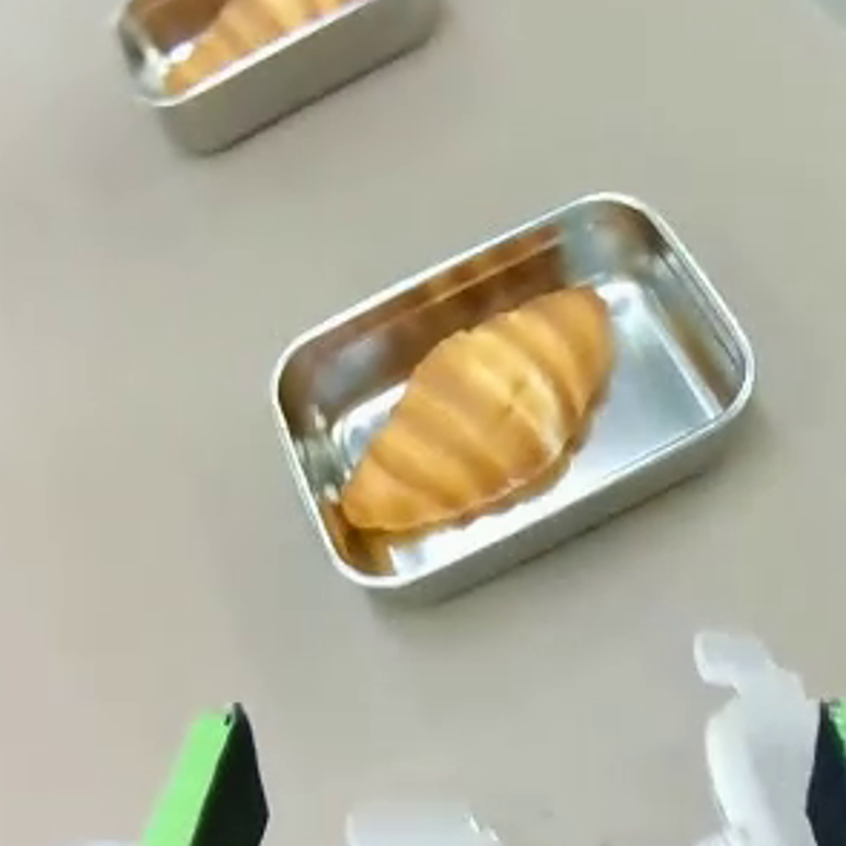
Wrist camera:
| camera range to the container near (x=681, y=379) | 18.0 inches |
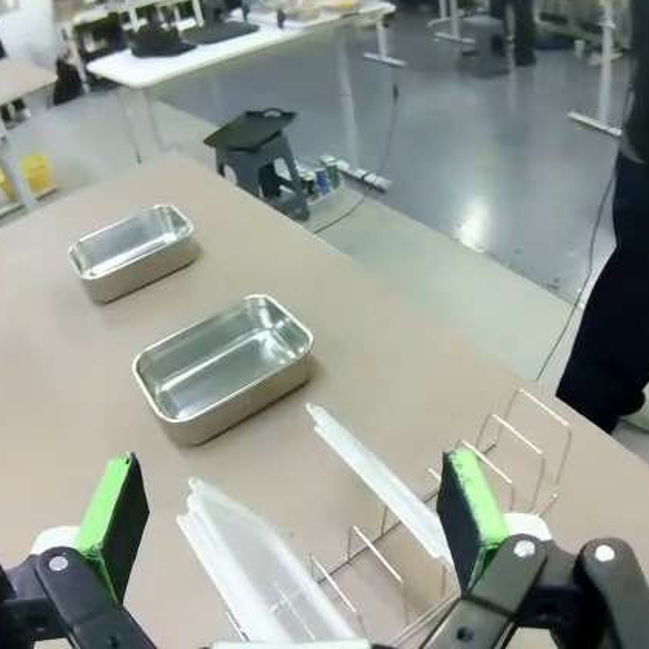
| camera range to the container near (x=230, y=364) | 26.1 inches |
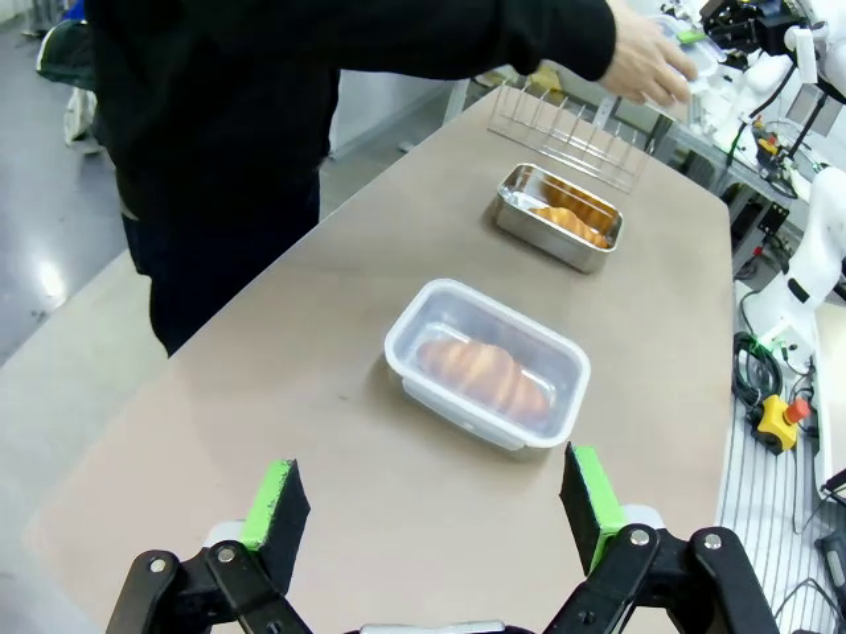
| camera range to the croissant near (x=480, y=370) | 18.1 inches |
